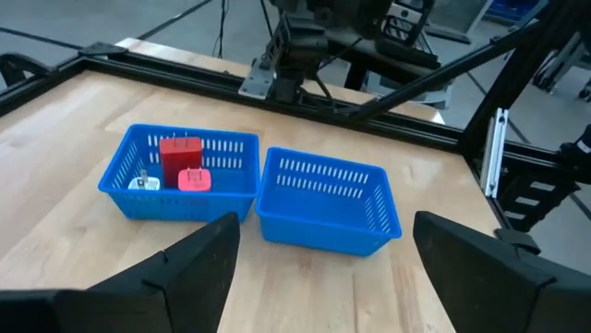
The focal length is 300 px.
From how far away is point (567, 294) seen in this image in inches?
2.08

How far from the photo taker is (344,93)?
659 millimetres

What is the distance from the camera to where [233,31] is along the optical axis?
117.79 inches

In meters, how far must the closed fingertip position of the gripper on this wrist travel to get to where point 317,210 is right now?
0.276

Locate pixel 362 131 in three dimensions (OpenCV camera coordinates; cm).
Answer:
(11.9, -7.0, 55.4)

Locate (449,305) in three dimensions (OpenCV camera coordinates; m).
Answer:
(0.044, 0.040, 0.087)

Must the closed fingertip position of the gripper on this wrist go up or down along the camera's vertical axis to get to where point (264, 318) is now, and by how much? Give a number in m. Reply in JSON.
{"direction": "down", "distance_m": 0.116}

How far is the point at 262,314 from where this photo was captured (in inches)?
10.74

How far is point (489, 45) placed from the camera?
0.455 meters

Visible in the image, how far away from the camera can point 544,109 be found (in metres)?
3.180

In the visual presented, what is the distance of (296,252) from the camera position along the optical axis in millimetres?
330

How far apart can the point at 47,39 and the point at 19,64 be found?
97.99 inches

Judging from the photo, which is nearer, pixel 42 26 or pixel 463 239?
pixel 463 239

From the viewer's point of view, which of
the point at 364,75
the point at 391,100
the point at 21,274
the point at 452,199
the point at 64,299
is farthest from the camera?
the point at 364,75

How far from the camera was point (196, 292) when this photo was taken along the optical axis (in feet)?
0.236

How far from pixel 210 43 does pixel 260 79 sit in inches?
103.91

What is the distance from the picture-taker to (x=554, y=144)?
2.564m

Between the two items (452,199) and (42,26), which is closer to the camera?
(452,199)

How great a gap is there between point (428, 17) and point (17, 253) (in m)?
0.443

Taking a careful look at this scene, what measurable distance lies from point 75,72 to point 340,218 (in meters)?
0.507

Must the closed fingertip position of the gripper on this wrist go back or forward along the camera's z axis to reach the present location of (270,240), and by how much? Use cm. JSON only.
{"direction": "forward", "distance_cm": 22.1}

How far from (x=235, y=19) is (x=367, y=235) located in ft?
11.526

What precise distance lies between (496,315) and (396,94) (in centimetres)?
48.7

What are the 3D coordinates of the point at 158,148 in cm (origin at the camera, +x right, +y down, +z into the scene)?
(-17.2, -2.6, 36.8)

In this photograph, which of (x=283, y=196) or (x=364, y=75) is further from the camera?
(x=364, y=75)

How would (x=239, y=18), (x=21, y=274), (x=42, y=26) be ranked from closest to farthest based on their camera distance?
(x=21, y=274), (x=42, y=26), (x=239, y=18)

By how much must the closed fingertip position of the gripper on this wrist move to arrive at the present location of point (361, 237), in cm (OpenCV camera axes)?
(5.5, 5.0, 19.7)
